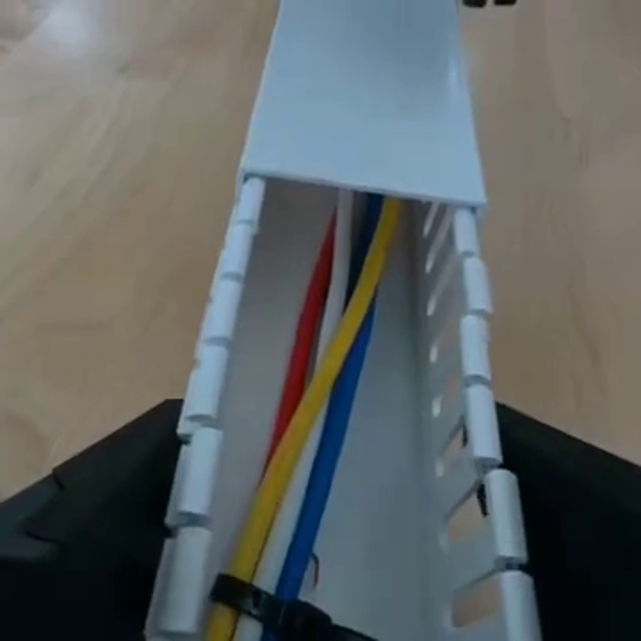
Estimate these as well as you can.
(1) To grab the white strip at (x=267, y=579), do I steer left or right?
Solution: Going by the photo, left.
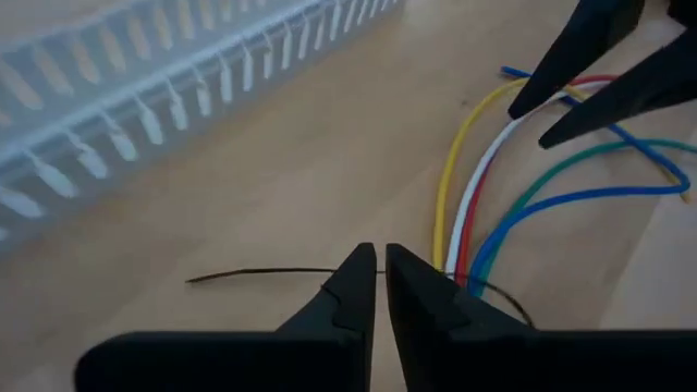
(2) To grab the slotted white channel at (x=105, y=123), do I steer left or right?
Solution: Going by the photo, left.
